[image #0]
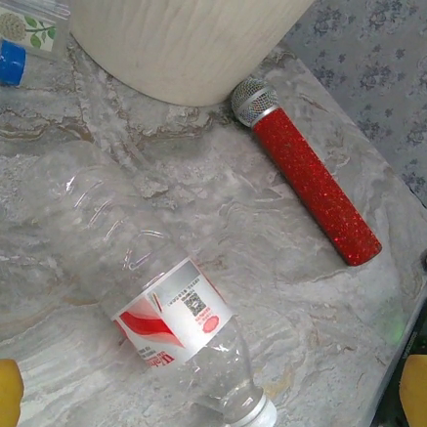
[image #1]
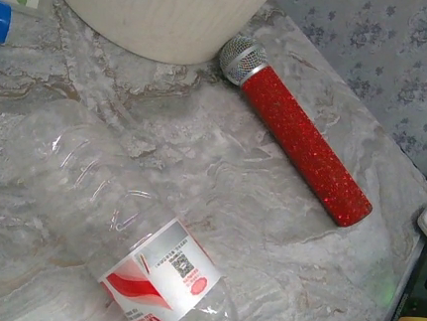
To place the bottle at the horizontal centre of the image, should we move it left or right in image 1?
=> right
